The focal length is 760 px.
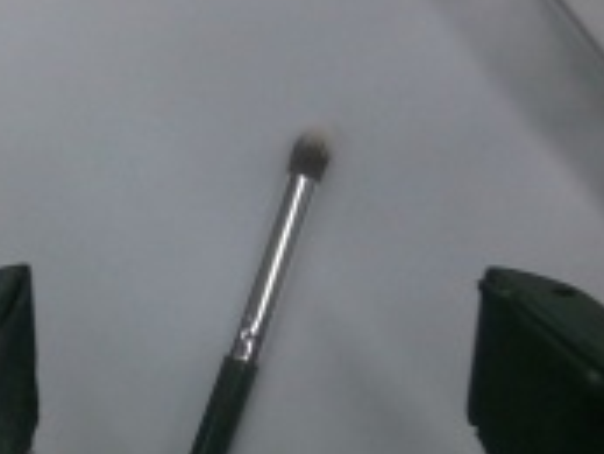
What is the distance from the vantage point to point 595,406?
77mm

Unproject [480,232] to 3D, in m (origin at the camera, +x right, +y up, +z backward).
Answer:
(0.037, -0.001, -0.170)

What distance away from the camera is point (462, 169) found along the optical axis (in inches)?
6.77

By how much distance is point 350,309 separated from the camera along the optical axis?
0.165 metres

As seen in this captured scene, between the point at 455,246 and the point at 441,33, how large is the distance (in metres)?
0.048

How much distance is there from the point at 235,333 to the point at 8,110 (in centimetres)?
7.3

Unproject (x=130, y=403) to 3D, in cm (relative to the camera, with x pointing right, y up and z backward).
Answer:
(-3.7, -3.8, -15.9)

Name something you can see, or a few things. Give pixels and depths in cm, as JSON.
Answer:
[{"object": "brush", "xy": [218, 420], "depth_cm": 15.4}]

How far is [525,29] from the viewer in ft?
0.585

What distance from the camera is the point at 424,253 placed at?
0.552 feet

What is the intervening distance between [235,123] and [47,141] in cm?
4.3

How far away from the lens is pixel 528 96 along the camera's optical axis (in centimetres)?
17.6

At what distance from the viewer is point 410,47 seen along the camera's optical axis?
0.578 feet

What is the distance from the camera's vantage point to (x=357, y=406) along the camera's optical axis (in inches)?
6.37

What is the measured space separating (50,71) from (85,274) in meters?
0.048
